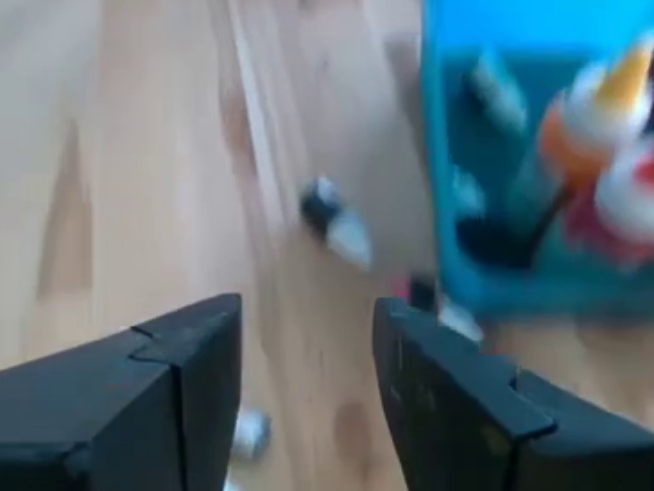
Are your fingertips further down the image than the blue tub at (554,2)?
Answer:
Yes.
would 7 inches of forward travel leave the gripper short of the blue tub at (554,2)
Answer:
Yes.
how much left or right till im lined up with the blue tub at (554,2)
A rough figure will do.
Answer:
Estimate: 0.15 meters right.
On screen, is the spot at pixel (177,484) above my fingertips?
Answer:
No.
